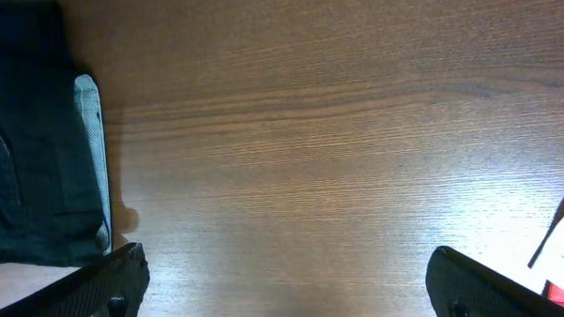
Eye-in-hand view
How far do I shift left or right to line up with the grey garment at (86, 98)?
a: right 21.7 cm
b: left 21.7 cm
-> b
What is the distance that the fingertips are from the dark garment at (44, 195)?
a: 4.9 cm
b: 37.5 cm
c: 9.7 cm
d: 19.0 cm
-> b
